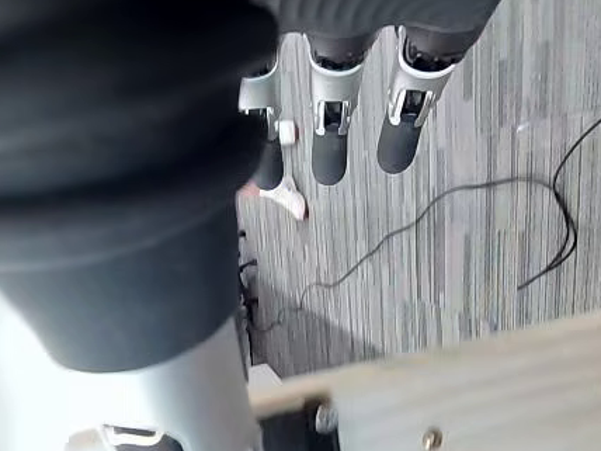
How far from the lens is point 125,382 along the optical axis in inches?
2.62

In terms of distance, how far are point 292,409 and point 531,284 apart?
964 mm

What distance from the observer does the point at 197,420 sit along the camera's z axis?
74 mm

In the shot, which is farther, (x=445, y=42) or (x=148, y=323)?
(x=445, y=42)

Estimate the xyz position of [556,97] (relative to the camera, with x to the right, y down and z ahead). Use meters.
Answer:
(0.489, -0.240, 0.873)

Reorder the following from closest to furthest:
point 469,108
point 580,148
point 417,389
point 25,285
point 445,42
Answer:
point 25,285
point 445,42
point 417,389
point 580,148
point 469,108

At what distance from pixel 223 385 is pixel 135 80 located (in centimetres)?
5.4

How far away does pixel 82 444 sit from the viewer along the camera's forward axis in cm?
12.1

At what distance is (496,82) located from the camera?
999 millimetres

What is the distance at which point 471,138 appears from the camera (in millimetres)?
1075

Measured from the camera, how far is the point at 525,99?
0.936 meters

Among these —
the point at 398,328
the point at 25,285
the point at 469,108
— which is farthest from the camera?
the point at 398,328

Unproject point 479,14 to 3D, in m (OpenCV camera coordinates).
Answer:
(0.033, -0.038, 0.085)

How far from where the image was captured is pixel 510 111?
971 millimetres

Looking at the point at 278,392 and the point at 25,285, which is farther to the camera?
the point at 278,392

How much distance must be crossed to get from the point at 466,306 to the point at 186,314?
1178 millimetres

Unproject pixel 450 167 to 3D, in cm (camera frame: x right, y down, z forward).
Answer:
(38.6, -14.5, 114.9)

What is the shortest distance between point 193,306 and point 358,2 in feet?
0.173

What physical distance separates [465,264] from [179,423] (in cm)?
114.6

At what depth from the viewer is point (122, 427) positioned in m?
0.072

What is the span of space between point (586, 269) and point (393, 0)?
944mm

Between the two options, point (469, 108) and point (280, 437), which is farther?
point (469, 108)

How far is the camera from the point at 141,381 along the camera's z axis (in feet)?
0.220
